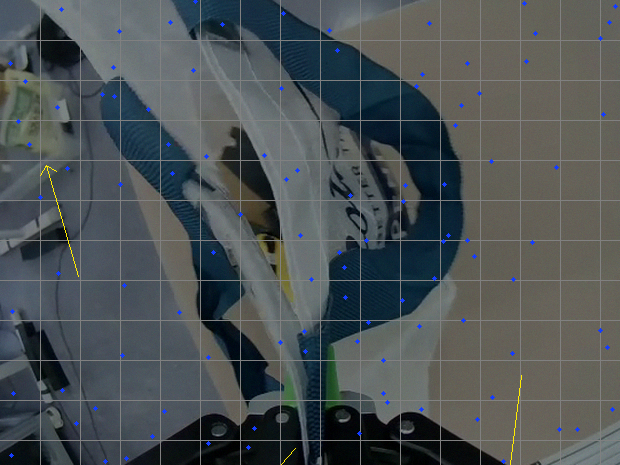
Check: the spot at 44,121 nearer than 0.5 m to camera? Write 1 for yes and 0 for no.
0
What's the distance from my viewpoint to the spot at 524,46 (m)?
0.40 m
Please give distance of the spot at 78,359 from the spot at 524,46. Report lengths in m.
1.89 m
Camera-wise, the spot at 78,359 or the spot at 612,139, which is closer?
the spot at 612,139
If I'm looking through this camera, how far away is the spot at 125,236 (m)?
1.48 m
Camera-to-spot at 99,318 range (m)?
1.53 m
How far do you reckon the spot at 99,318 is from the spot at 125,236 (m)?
0.38 m
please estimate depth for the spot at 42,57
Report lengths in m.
1.49 m
